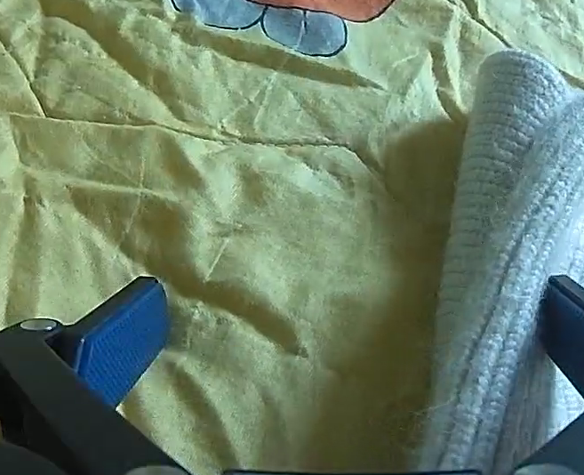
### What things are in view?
A wrinkled yellow cloth with a printed design, a folded pale knitted item, and two dark gripper fingers with blue pads.

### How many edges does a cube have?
Twelve.

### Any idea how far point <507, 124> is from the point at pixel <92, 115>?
around 12.2cm

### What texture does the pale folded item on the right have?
Ribbed and slightly fuzzy.

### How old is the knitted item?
The photo can't show its age.

